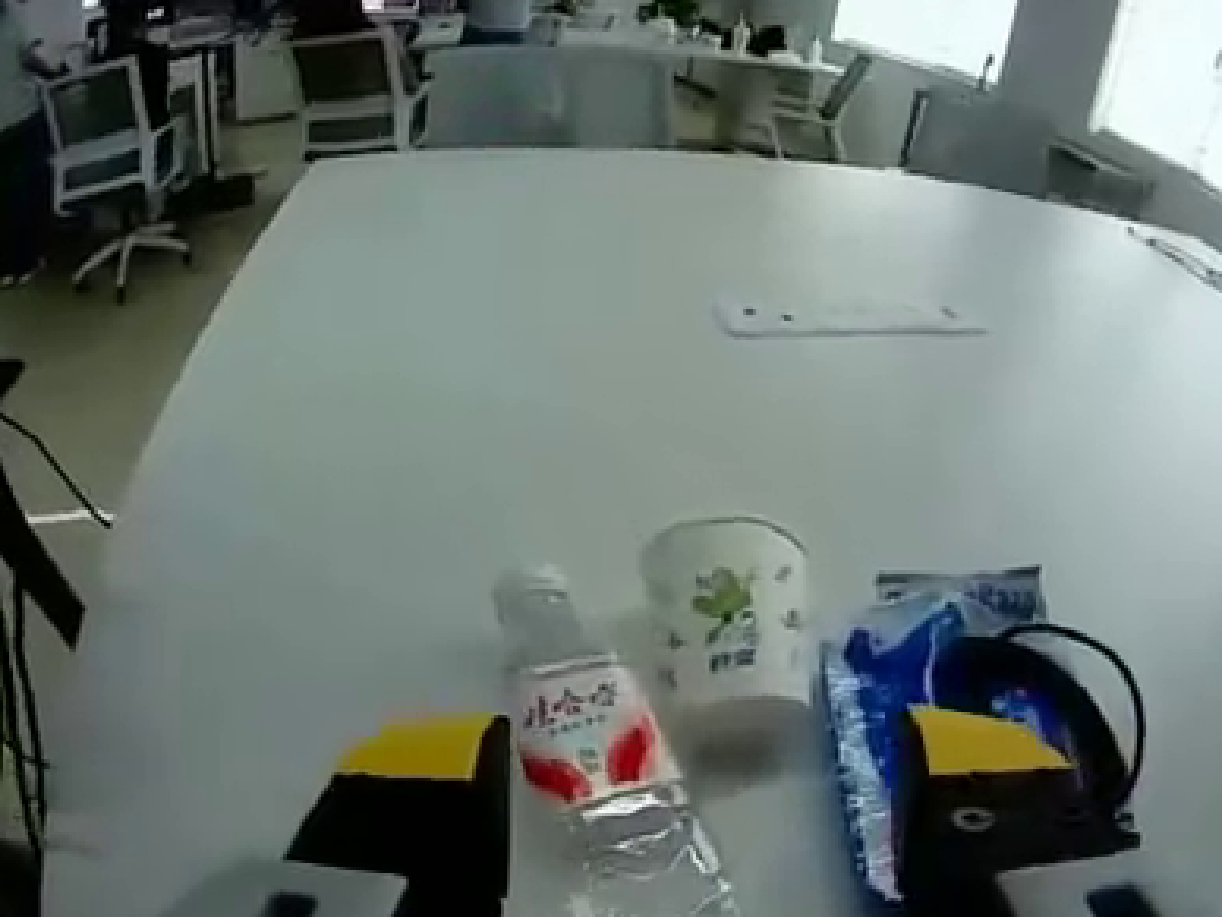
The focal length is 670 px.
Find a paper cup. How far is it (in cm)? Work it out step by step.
Pixel: (729, 603)
Edge pixels: (652, 627), (811, 601)
Size in the image = sqrt((811 - 652)^2 + (627 - 601)^2) = 161 px
Physical size: about 6.5 cm
Distance from the camera = focal length * physical size / size in the image = 670 * 6.5 / 161 = 27.0 cm
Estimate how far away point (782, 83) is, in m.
3.359
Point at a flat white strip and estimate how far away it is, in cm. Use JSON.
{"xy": [851, 322], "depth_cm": 59.1}
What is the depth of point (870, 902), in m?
0.201
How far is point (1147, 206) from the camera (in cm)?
218.8
